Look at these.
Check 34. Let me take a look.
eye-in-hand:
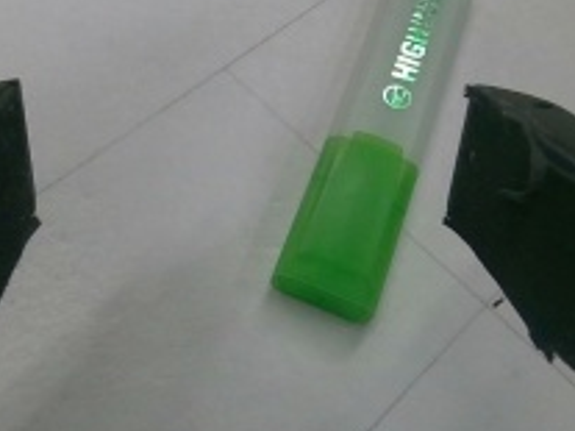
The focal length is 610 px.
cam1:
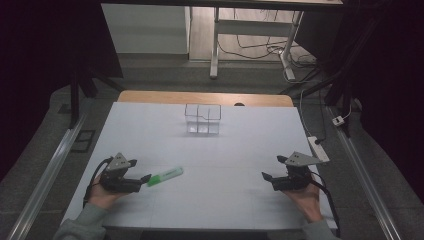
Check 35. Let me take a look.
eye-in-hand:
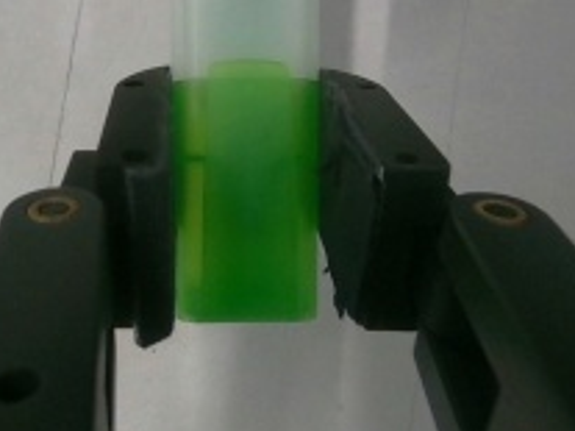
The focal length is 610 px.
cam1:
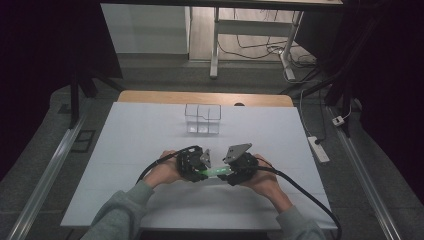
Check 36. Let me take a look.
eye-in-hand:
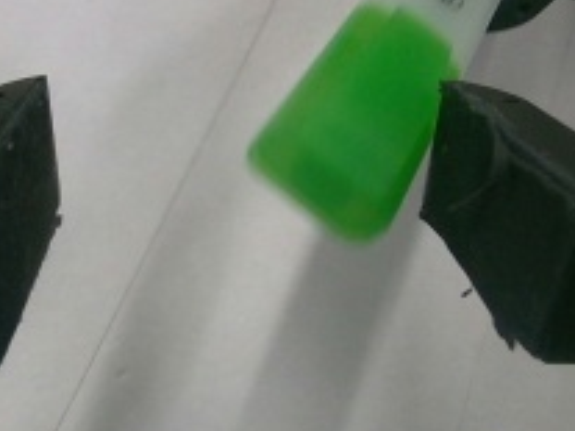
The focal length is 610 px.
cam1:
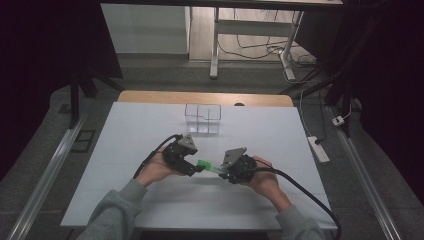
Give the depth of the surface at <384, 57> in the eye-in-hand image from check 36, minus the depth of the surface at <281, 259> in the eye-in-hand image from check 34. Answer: -3.5 cm
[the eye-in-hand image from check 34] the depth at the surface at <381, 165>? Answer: 14.7 cm
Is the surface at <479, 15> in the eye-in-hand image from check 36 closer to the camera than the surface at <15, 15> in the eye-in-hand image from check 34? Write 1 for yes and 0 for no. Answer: 1
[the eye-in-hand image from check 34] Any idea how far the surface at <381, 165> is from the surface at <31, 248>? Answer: 8.6 cm
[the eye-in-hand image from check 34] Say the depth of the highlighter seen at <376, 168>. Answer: 14.7 cm
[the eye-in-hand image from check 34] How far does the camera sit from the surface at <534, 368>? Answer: 14.5 cm
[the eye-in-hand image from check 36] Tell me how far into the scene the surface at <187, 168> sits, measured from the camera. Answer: 17.2 cm
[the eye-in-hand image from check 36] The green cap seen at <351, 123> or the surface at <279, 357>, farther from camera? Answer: the surface at <279, 357>
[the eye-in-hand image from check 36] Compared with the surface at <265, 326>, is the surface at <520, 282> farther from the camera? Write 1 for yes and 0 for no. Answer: 0
